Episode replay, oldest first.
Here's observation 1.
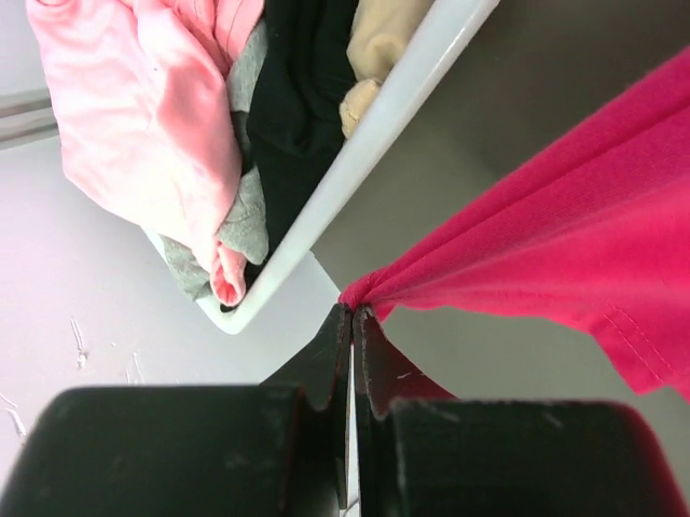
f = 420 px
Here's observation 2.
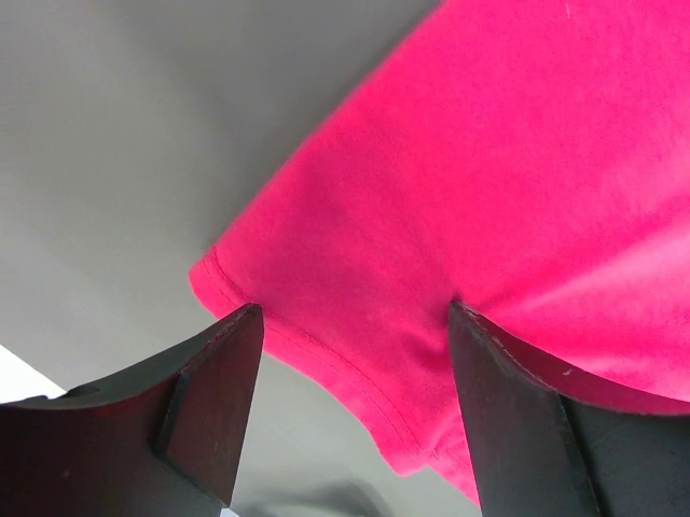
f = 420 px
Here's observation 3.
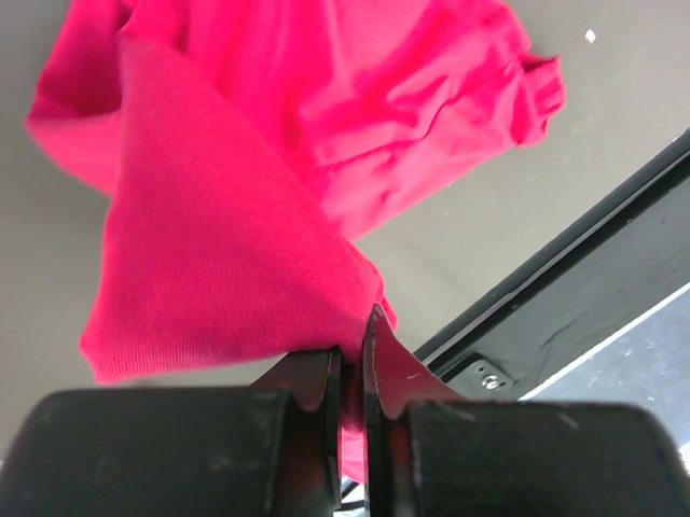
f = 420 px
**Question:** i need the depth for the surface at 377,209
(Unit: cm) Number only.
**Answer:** 27.7

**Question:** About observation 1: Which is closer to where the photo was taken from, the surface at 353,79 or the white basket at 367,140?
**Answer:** white basket at 367,140

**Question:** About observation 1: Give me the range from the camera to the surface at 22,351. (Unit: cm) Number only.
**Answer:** 31.6

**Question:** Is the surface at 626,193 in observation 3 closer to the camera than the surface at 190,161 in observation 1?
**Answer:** no

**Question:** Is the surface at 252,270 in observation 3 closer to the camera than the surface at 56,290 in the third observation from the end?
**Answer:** yes

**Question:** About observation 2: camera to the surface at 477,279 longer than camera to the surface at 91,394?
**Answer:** yes

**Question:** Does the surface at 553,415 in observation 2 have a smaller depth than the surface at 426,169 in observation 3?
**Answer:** yes

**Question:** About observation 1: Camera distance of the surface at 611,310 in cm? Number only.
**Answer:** 18.7

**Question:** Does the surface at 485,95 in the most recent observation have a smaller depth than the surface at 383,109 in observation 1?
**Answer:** no

